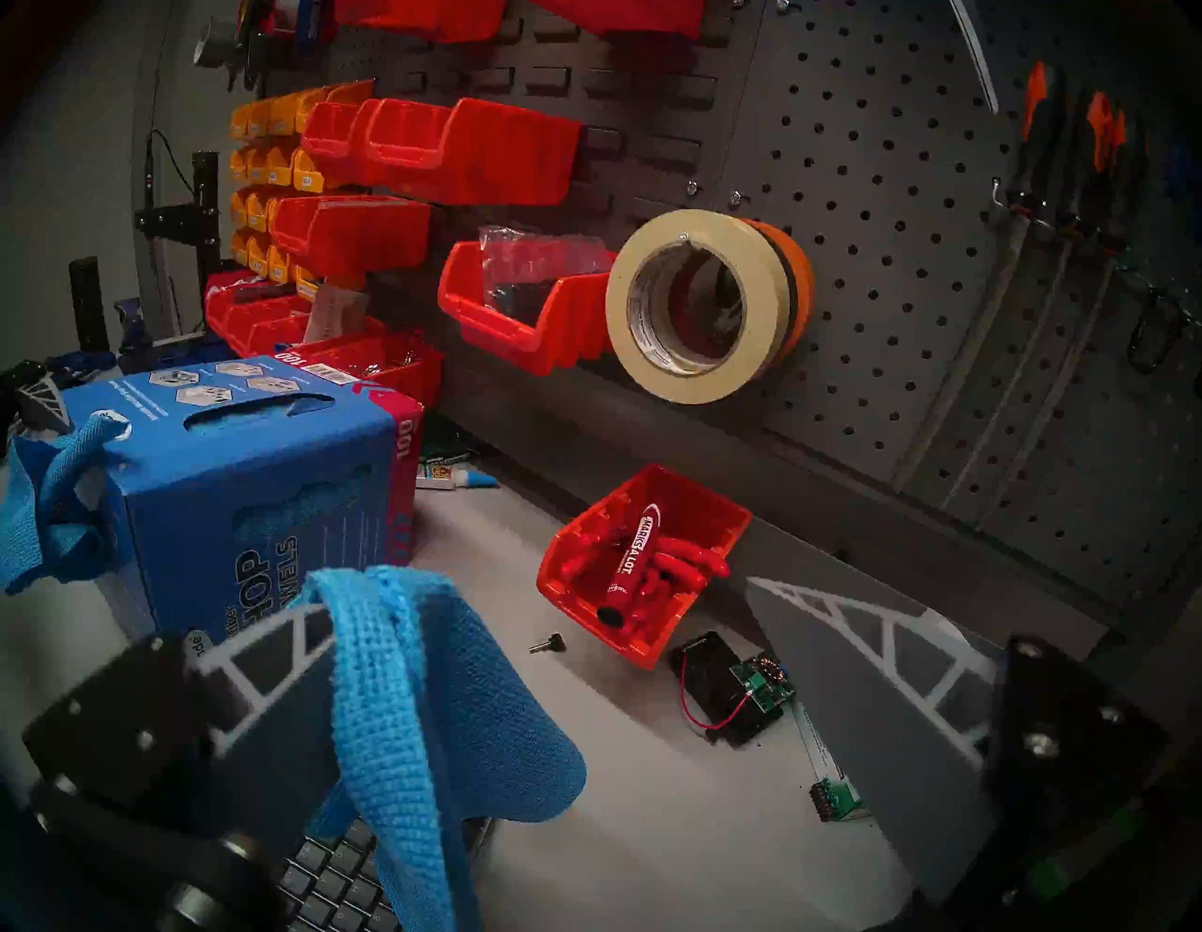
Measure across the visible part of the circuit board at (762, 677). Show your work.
Actual span ≈ 4.7 cm
Edge pixels: (749, 659), (782, 703)
Span in the image = √((782 − 749)² + (703 − 659)²) = 55 px
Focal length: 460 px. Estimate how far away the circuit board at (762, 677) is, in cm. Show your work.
Distance = focal length × actual span ÷ span in the image = 460 × 4.7 ÷ 55 = 39.3 cm
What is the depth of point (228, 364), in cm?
39.0
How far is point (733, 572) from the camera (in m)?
0.418
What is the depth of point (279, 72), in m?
0.636
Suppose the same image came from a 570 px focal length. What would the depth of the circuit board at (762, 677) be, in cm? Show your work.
Distance = focal length × actual span ÷ span in the image = 570 × 4.7 ÷ 55 = 48.7 cm
